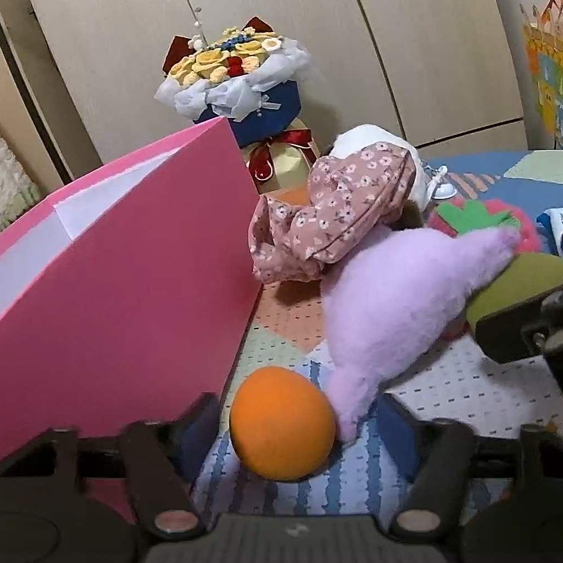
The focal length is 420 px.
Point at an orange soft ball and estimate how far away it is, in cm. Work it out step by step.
Position in the image: (282, 422)
Endpoints: (231, 405), (332, 446)
Size in the image = sqrt((332 - 231)**2 + (446 - 405)**2) = 109 px
True size ~ 4.0 cm
Distance from the camera = focal length * true size / size in the image = 420 * 4.0 / 109 = 15.4 cm
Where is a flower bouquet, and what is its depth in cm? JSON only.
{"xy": [245, 77], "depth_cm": 57.6}
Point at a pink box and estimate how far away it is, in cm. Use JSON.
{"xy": [110, 306], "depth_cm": 13.8}
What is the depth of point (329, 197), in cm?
19.6
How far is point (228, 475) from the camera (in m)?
0.16
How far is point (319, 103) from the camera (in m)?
0.85
